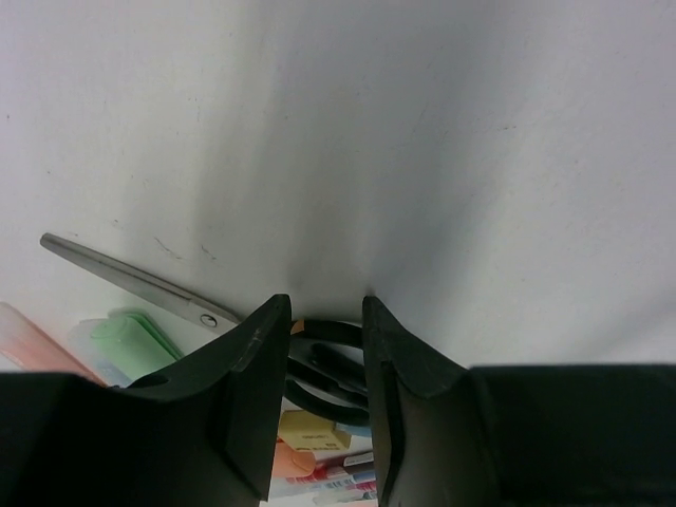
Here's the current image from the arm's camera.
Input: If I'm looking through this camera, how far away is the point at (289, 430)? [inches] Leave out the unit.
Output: 8
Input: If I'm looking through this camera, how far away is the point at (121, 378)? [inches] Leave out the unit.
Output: 8
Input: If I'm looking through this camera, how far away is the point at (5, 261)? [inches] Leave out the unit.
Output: 7
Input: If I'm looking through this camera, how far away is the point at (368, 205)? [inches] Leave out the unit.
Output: 5
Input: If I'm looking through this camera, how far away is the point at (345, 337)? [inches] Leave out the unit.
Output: 6
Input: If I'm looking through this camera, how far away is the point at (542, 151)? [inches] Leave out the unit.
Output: 4
